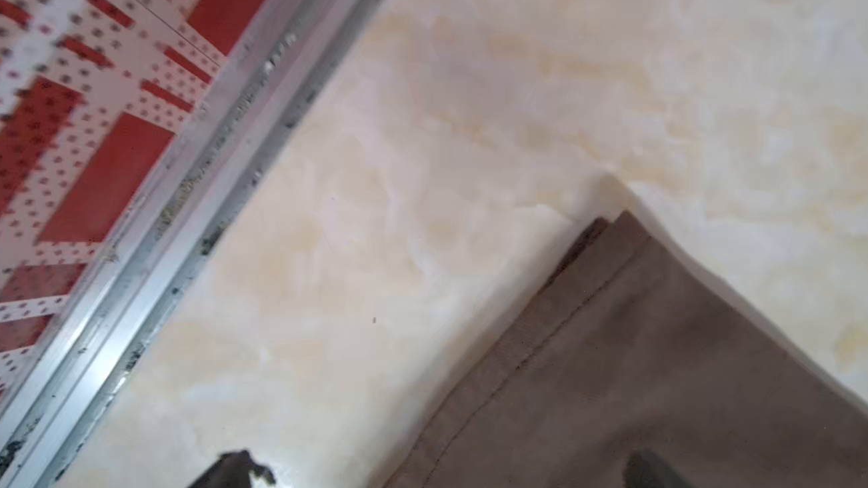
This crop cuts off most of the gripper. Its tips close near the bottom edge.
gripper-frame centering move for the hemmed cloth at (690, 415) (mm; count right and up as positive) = 107, -65
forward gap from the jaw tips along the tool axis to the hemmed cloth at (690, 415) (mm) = 72
